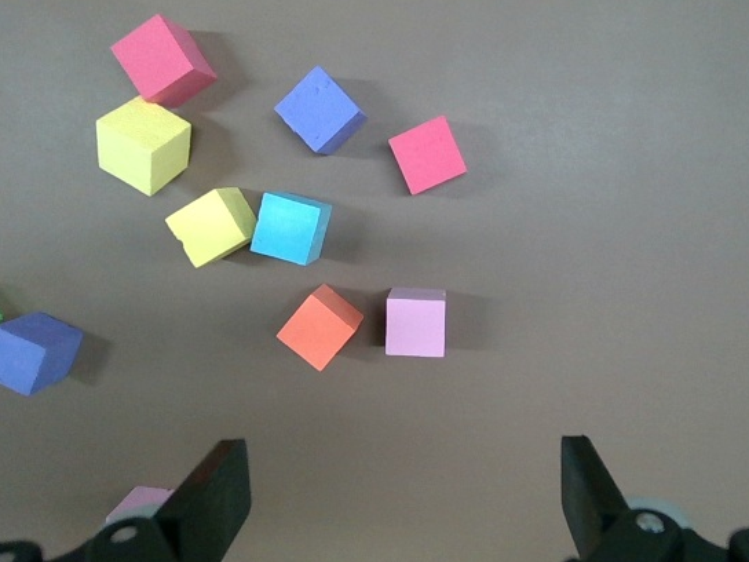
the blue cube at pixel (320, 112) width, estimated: 69 mm
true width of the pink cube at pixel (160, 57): 74 mm
